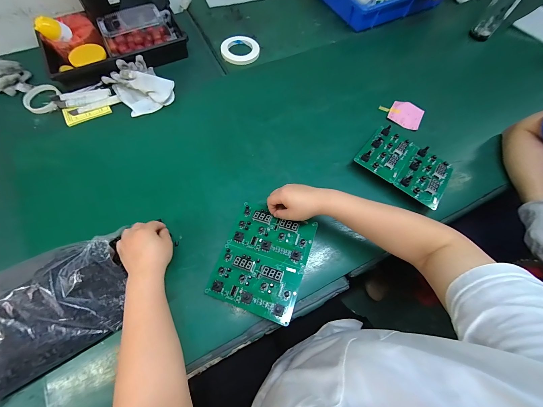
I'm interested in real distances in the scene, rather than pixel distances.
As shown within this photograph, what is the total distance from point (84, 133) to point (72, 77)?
0.582 feet

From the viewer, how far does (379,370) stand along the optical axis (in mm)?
252

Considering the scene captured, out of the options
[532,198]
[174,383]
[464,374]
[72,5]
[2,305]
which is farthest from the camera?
[72,5]

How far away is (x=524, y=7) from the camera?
3.236ft

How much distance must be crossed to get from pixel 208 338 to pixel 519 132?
33.41 inches

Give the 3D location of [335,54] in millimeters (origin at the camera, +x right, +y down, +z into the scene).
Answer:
(202, -473, 750)

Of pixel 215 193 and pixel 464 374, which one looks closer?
pixel 464 374

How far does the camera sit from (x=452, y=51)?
40.36 inches

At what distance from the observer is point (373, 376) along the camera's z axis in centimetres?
24.8

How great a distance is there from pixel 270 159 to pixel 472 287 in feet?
1.414

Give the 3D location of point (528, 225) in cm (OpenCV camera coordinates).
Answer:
(55.3, 4.6, 51.5)

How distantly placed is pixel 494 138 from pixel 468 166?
0.466ft

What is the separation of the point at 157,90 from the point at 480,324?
77.1cm

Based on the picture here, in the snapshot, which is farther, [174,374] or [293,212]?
[293,212]

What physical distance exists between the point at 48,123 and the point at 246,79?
53.4cm

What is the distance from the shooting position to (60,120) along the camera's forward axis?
603 mm

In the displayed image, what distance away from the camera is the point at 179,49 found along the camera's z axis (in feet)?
2.239

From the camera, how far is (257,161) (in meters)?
0.570

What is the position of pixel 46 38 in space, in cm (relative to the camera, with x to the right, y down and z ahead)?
(-60.8, -44.6, 62.8)

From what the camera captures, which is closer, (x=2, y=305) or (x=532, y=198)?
(x=2, y=305)

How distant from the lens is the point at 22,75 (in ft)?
2.096

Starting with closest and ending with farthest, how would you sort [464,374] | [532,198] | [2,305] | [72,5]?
[464,374], [2,305], [532,198], [72,5]

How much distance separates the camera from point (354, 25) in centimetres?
81.4
